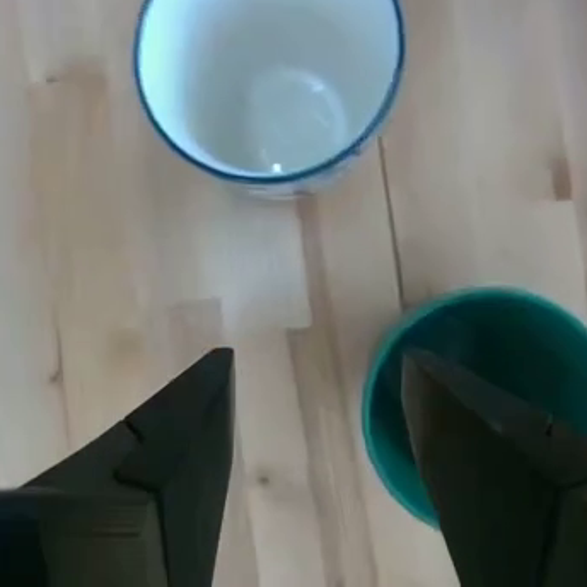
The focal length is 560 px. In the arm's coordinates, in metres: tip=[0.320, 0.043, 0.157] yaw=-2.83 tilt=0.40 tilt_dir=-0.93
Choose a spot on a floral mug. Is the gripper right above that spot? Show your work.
Floral mug: pixel (268, 75)
Spot straight below the gripper: (349, 322)
Offset right in the image ≈ -0.040 m
Offset up in the image ≈ 0.122 m
Image right, in the arm's axes = (cos(yaw), sin(yaw)) = (cos(-2.83), sin(-2.83)) = (-0.952, -0.307)
Image up, in the arm's axes = (-sin(yaw), cos(yaw)) = (0.307, -0.952)
Move = offset right × image right + offset up × image up = -0.040 × (-0.952, -0.307) + 0.122 × (0.307, -0.952) = (0.076, -0.104) m
New position = tip + move = (0.320, 0.043) + (0.076, -0.104) = (0.396, -0.061) m
Distance to move = √(0.076² + (-0.104)²) = 0.129 m
Lined up (within 0.02 m)? 0.129 ≥ 0.02, so no
